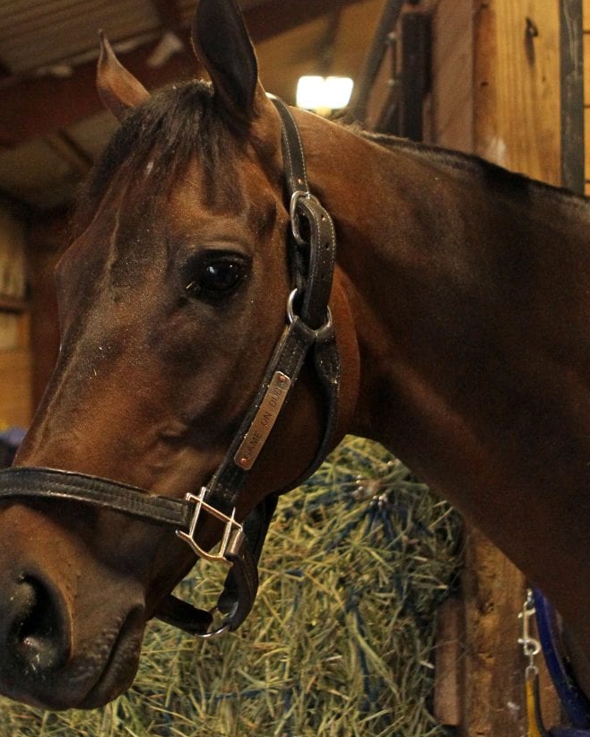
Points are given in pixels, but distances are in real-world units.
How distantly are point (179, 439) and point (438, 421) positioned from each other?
419 mm

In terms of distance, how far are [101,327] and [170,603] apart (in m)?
0.41

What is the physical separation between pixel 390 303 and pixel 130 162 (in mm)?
415

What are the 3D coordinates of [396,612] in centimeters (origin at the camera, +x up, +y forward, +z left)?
(-50, 182, -21)

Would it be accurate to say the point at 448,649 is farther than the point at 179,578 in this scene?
Yes

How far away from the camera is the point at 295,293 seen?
1.17 m

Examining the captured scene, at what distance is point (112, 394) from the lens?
3.48 ft

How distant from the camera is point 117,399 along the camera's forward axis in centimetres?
106

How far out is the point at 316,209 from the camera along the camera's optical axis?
1196mm

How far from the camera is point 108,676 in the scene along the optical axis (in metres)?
1.02

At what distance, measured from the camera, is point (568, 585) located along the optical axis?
4.24ft

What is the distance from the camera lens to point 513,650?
67.1 inches

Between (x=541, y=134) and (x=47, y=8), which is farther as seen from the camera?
(x=47, y=8)

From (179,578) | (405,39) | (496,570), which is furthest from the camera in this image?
(405,39)

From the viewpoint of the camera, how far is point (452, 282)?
132cm

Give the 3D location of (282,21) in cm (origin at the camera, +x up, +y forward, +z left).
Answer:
(284, 752, 11)

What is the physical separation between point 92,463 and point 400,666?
3.39 ft

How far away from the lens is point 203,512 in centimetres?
111

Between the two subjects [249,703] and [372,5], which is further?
[372,5]

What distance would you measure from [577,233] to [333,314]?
42 centimetres

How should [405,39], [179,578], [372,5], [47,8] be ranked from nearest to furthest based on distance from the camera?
[179,578]
[405,39]
[47,8]
[372,5]

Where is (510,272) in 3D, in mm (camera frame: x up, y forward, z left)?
(140, 1336, -315)

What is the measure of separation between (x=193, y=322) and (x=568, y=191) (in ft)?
2.10
